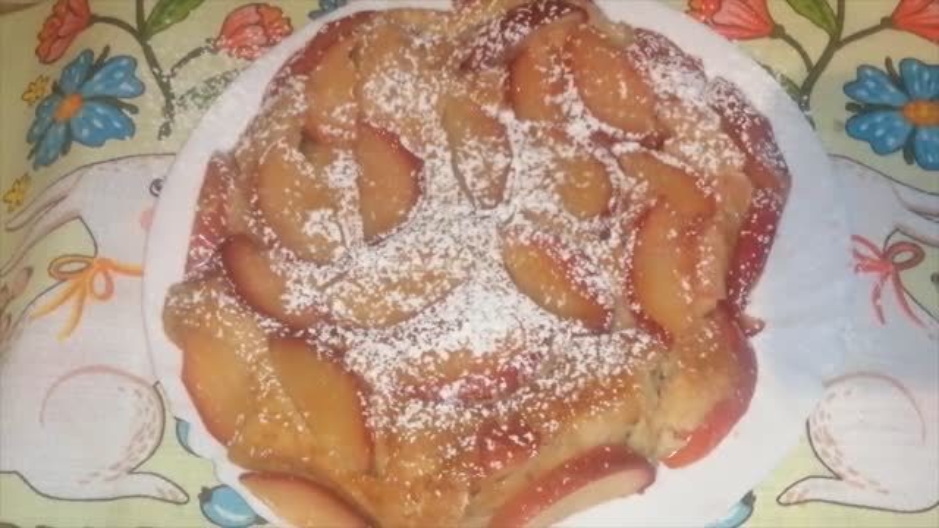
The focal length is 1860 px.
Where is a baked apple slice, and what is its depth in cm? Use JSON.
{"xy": [214, 352], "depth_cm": 65.4}
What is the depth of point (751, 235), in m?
0.667
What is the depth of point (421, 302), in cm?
65.7
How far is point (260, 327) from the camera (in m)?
0.654
